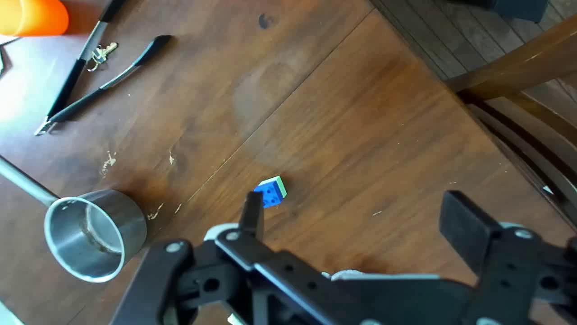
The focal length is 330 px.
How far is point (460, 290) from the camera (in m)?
0.090
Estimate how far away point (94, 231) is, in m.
0.637
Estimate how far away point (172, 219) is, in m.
0.600
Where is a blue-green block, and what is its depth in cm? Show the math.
Position in the image: (270, 192)
Edges: (266, 180), (275, 206)
Span in pixels = √((275 - 266)² + (206 - 180)²) = 28 px
Actual span ≈ 4.1 cm
Distance = focal length · actual span / span in pixels = 330 · 4.1 / 28 = 48.3 cm
